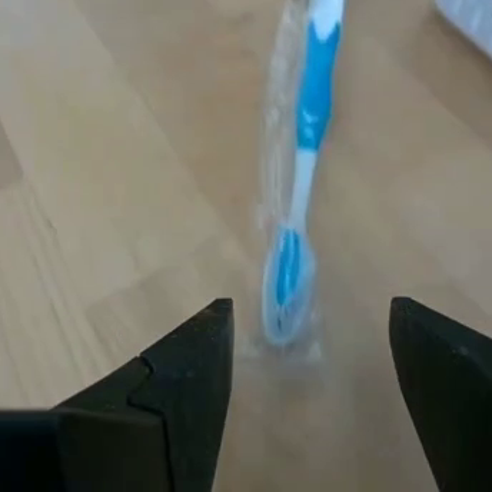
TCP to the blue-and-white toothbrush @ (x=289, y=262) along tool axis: 2.5 cm
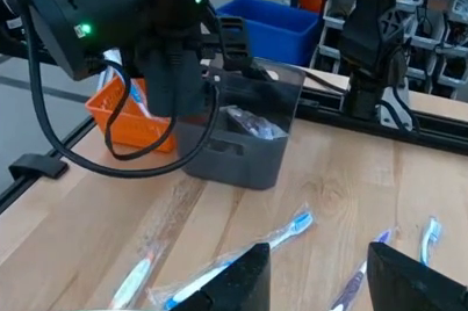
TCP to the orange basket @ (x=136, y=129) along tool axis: 36.9 cm
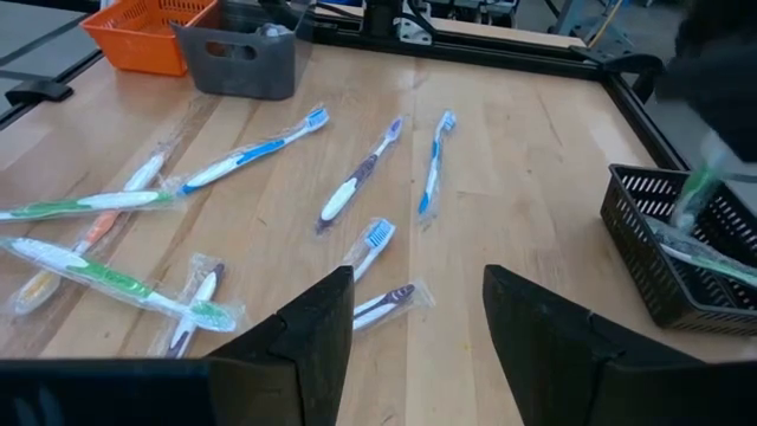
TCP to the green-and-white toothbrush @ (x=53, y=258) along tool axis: 13.9 cm
